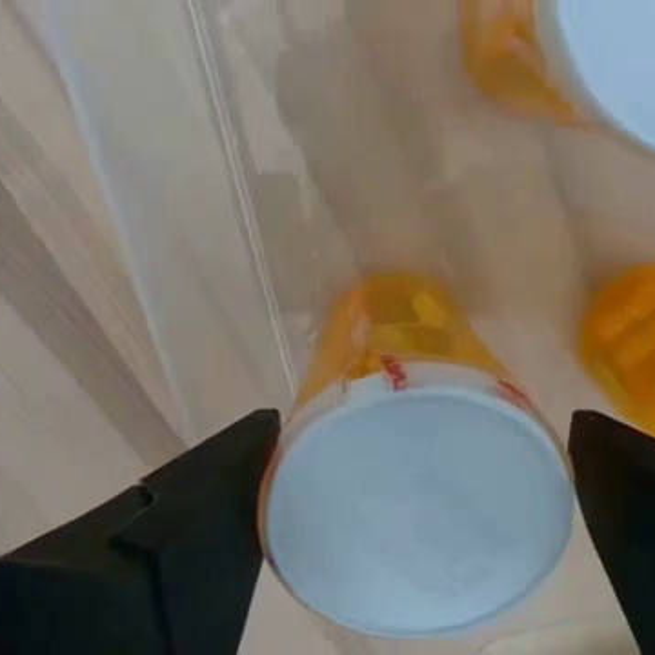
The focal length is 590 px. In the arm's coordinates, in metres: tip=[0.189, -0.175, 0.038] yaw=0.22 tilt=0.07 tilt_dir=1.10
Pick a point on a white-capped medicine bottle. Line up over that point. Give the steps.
White-capped medicine bottle: at (412, 492)
Going straight down, the gripper lands at: (433, 431)
Offset right in the image ≈ -0.006 m
Offset up in the image ≈ 0.003 m
Image right, in the arm's axes = (cos(yaw), sin(yaw)) = (cos(0.22), sin(0.22)) = (0.976, 0.218)
Image up, in the arm's axes = (-sin(yaw), cos(yaw)) = (-0.218, 0.976)
Move = offset right × image right + offset up × image up = -0.006 × (0.976, 0.218) + 0.003 × (-0.218, 0.976) = (-0.007, 0.002) m
Target = tip + move = (0.189, -0.175) + (-0.007, 0.002) = (0.182, -0.173) m
Length of the move = √((-0.007)² + 0.002²) = 0.007 m
Already lined up (within 0.02 m)? 0.007 < 0.02, so yes
